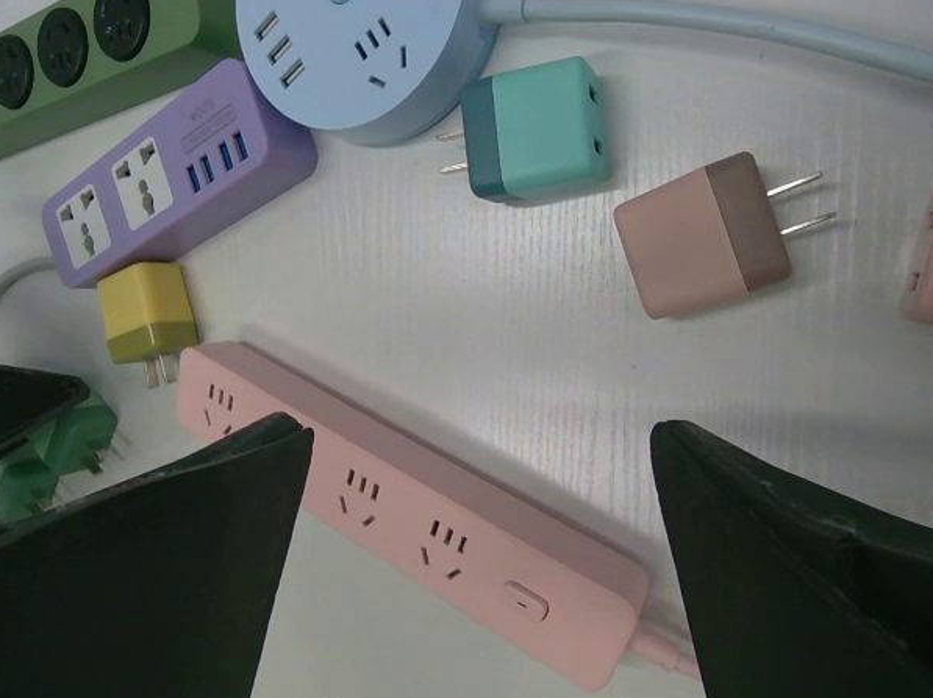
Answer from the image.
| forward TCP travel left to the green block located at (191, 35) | 19.5 cm |
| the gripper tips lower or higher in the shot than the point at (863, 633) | higher |
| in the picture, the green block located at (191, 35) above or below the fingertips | above |
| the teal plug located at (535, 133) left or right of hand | right |
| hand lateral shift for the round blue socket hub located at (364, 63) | 4.4 cm left |
